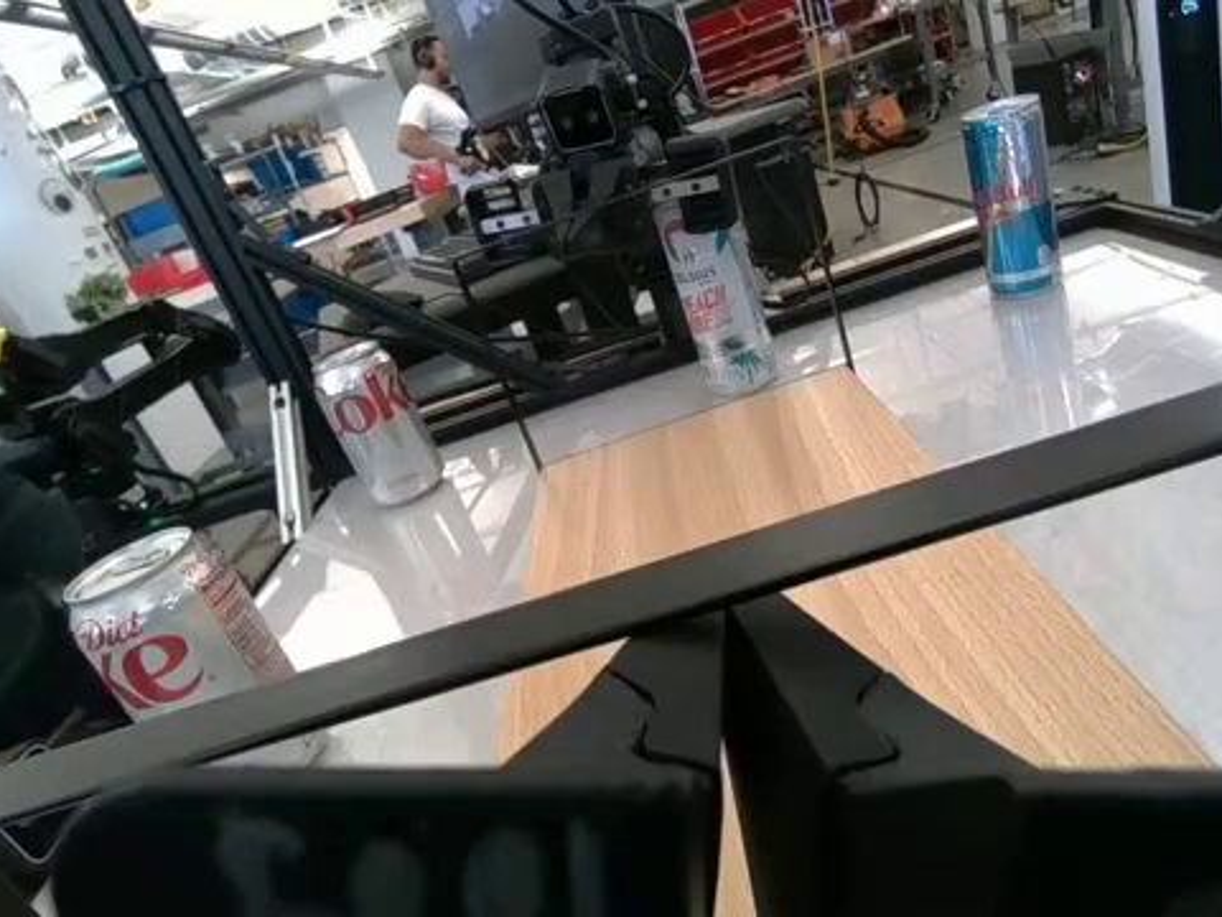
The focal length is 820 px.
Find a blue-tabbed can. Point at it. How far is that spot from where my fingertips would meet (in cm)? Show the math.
Where the fingertips would meet: at (728, 601), depth ~ 10.9 cm
Blue-tabbed can: at (1001, 126), depth ~ 58.3 cm
Forward = object depth - fingertip depth = 58.3 - 10.9 = 47.4 cm
Right of the fingertips ~ 24.1 cm
Down from the fingertips ~ -25.8 cm
Distance = sqrt(forward**2 + right**2 + down**2) = sqrt(47.4**2 + 24.1**2 + (-25.8)**2) = 59.1 cm
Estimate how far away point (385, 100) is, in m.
3.38
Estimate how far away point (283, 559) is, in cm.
66.4
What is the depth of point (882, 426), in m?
0.40
